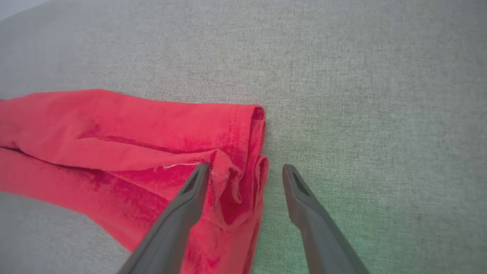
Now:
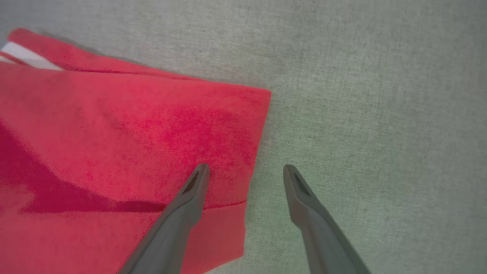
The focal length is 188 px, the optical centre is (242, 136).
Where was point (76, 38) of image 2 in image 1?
[117, 76]
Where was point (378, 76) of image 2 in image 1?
[366, 72]
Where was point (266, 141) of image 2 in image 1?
[265, 139]
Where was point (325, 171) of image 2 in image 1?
[331, 164]
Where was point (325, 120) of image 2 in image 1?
[321, 114]
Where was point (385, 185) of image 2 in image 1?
[405, 177]
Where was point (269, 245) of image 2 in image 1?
[278, 260]
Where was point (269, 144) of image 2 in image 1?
[268, 141]
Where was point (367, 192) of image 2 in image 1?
[385, 187]
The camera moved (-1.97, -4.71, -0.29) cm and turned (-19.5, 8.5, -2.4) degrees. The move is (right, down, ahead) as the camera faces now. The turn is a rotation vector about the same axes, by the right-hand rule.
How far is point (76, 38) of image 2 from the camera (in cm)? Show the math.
In image 1: (117, 76)
Lens distortion: too large to triangulate
Depth by eye ≈ 13.9 cm
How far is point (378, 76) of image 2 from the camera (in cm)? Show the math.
In image 1: (366, 72)
Lens distortion: small
Corrected for the turn = (366, 72) rotated by (19.5, -8.5, 2.4) degrees = (352, 4)
Shift in y = 4 - 76 = -72 px
Pixels from centre = 4 - 136 = -132 px
Depth = (focal length · move down - pixels from centre · move ahead) / shift = (188 · (-4.71) - (-132) · (-0.29)) / (-72) = (-885.48 - 38.28) / (-72) = -923.76 / (-72) = 12.8 cm
